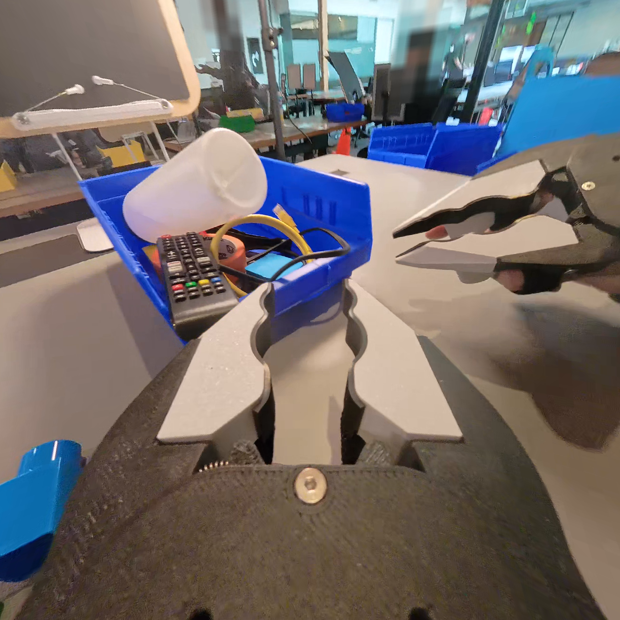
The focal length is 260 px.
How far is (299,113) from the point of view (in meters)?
4.793

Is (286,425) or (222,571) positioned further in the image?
(286,425)

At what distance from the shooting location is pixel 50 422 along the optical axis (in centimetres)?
19.4

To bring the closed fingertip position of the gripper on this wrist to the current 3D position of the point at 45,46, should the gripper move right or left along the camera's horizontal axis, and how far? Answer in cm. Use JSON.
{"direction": "left", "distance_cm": 36.4}

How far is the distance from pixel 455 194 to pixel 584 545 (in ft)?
0.702

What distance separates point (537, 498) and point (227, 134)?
11.05 inches

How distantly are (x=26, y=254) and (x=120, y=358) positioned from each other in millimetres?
343

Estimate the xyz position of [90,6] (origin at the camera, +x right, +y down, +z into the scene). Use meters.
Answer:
(-0.312, -0.432, 0.371)

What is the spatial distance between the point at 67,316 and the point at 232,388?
1.067 ft

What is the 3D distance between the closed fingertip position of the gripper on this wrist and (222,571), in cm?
12.6

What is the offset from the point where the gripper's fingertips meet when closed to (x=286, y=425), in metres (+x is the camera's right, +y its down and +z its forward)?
(-0.016, 0.097, 0.031)

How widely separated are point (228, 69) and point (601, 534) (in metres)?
3.605

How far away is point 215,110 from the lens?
2.222 m

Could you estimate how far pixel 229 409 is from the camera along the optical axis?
0.069m

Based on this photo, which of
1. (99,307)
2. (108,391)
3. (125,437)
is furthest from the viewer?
(99,307)

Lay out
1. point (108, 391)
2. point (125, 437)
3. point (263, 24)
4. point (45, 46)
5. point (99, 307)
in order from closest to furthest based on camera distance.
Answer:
point (125, 437)
point (108, 391)
point (99, 307)
point (45, 46)
point (263, 24)

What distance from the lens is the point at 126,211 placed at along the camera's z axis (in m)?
0.307

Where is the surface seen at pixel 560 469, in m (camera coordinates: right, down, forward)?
(0.149, 0.095, 0.155)

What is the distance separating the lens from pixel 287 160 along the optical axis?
2737mm

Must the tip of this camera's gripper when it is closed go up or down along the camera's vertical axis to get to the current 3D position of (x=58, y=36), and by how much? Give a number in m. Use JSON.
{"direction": "up", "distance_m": 0.364}

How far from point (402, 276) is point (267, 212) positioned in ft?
0.719

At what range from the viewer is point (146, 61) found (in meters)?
0.417

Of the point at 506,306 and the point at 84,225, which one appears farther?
the point at 84,225

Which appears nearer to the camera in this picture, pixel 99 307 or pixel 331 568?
pixel 331 568

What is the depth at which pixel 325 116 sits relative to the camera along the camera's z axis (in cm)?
247.6

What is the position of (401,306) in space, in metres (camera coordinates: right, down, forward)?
(0.095, -0.004, 0.270)

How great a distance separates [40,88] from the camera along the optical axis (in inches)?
14.39
